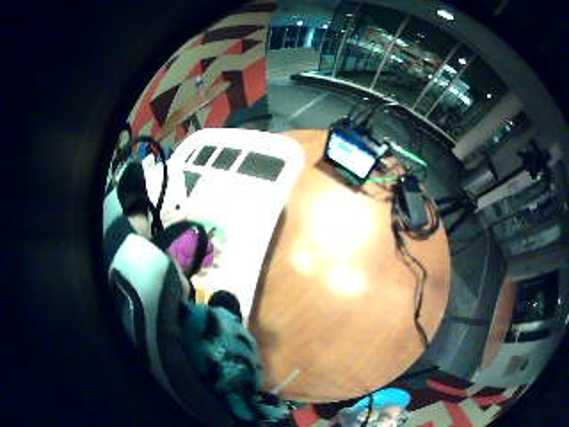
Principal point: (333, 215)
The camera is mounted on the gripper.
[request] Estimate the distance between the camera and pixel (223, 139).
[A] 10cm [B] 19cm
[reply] B
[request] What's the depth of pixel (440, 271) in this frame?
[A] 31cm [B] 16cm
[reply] A
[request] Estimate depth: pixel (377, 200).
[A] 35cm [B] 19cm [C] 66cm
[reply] A
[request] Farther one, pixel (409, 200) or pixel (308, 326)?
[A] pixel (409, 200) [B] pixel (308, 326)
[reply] A
